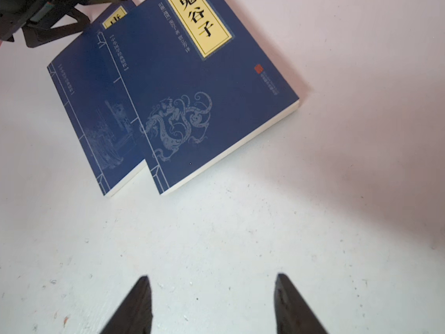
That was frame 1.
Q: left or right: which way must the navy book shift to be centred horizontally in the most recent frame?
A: Right.
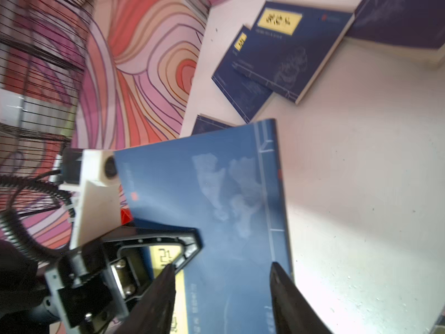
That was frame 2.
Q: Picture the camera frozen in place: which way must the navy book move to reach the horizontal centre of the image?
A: Left.
